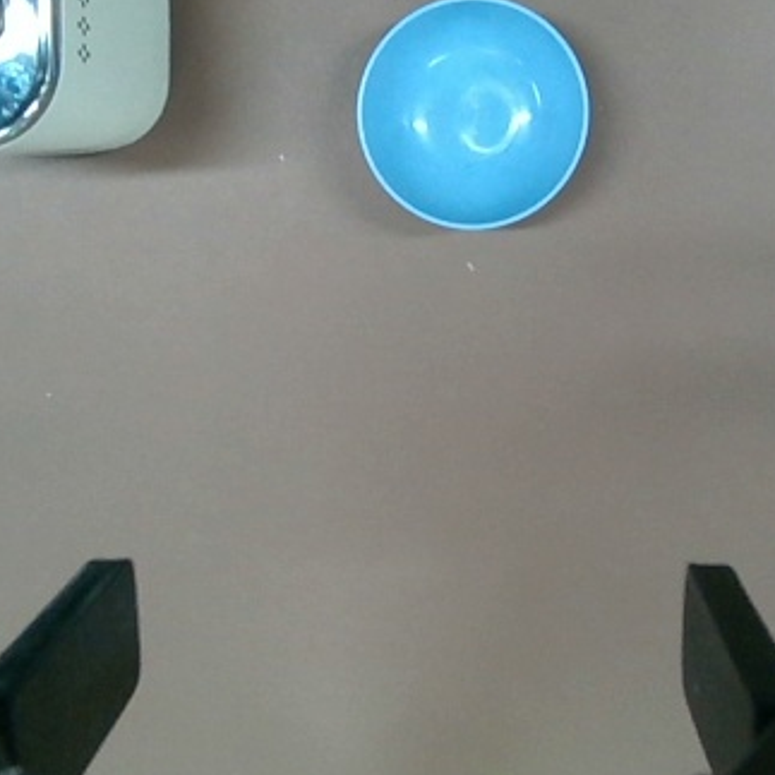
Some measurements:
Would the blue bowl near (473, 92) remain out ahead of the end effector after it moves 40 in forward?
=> no
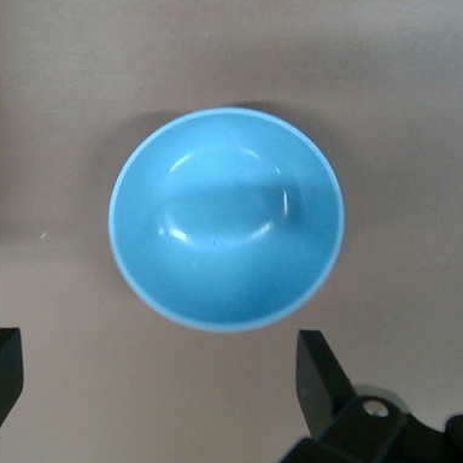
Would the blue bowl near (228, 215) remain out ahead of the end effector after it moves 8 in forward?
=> no
